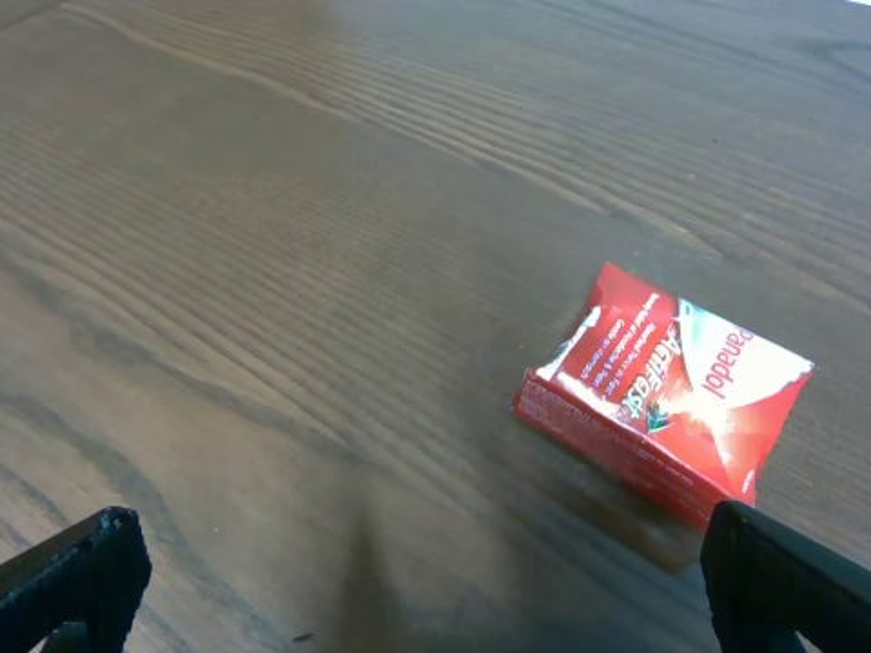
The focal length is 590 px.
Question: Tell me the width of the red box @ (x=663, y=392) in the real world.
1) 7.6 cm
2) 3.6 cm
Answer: 1)

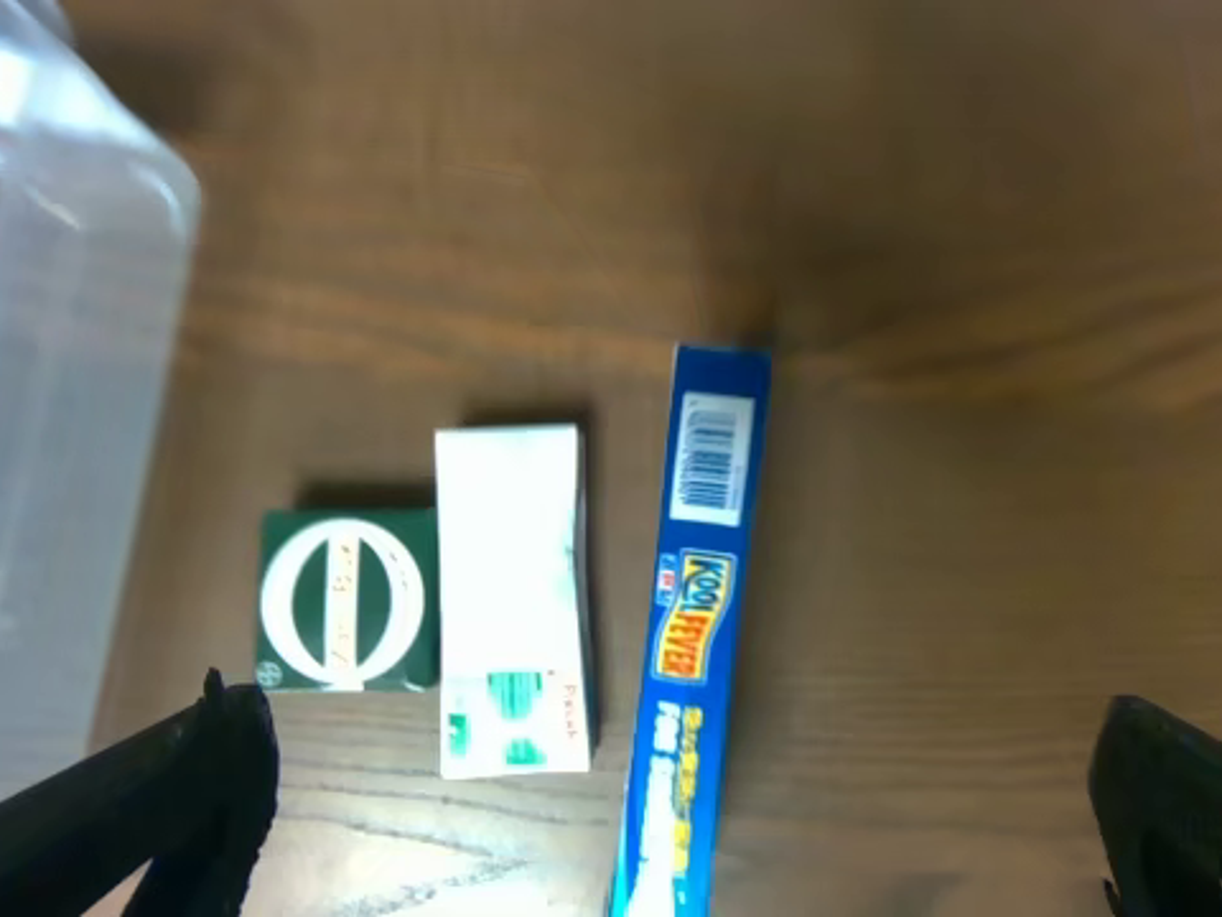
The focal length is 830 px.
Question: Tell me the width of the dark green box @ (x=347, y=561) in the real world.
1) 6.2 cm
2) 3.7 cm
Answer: 1)

